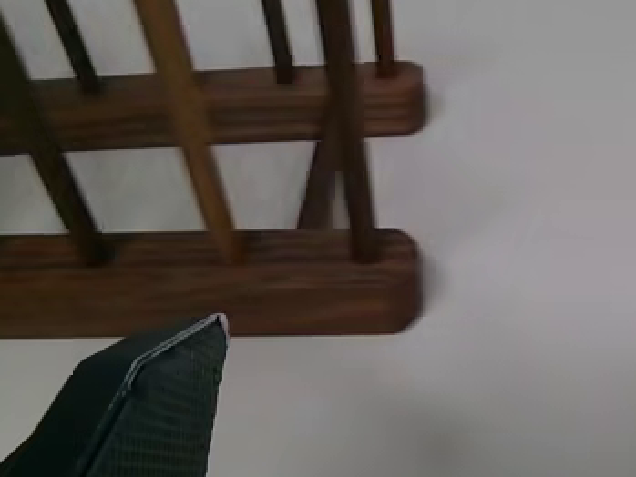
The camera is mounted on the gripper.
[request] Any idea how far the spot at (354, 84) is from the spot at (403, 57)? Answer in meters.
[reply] Roughly 0.162 m.
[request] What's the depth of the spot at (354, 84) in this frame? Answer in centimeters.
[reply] Around 16.5 cm.
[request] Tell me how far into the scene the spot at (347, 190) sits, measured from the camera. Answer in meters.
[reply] Its depth is about 0.181 m.
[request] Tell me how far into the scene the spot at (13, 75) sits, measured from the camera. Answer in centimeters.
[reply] Depth: 17.5 cm.
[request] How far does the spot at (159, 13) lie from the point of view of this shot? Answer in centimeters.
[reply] It's 16.2 cm away.
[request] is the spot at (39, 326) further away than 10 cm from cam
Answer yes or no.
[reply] Yes.
